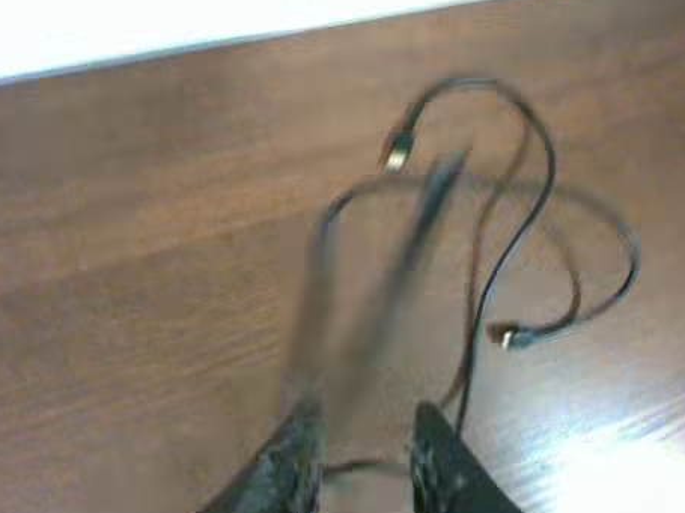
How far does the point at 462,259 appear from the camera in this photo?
39.0 centimetres

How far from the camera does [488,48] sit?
1.414 feet

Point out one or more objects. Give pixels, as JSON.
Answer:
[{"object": "blurred strand", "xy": [426, 217]}]

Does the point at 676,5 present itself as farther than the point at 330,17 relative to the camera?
Yes

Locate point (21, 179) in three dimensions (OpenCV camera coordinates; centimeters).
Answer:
(-22.0, -5.3, 35.0)

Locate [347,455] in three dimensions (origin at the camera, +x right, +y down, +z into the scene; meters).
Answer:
(0.004, 0.142, 0.350)

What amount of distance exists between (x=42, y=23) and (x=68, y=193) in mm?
110

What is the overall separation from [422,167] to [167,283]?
21.5cm

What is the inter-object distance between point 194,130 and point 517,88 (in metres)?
0.279

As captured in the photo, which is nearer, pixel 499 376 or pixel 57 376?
pixel 57 376

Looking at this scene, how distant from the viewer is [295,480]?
0.232ft

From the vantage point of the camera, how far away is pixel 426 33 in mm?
423

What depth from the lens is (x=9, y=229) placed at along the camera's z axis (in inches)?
13.53

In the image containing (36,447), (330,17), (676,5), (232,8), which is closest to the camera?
(36,447)

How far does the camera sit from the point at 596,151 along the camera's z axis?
430 millimetres

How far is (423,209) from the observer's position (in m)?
0.393

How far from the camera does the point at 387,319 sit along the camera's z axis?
372mm

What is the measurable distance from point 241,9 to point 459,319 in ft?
0.945
